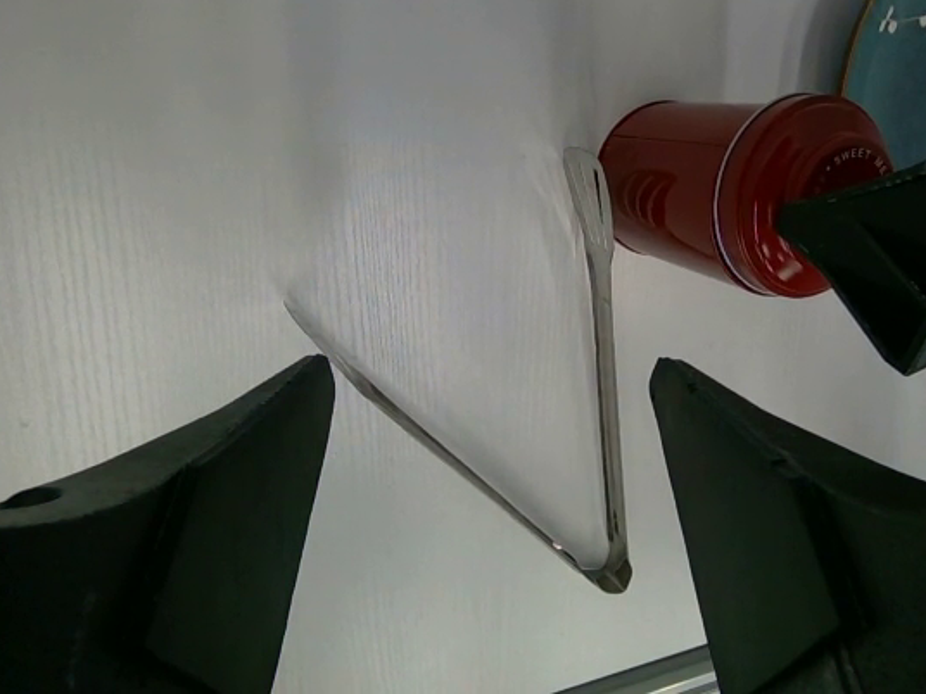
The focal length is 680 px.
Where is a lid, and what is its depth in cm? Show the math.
Location: (807, 145)
Opposite edges: (743, 283), (843, 99)
Apparent span = √((843 - 743)² + (283 - 99)²) = 209 px
True span ≈ 8.3 cm
Distance from the camera = focal length × true span / apparent span = 680 × 8.3 / 209 = 27.0 cm
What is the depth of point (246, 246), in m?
0.31
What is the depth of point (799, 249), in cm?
25.1
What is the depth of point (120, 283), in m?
0.29
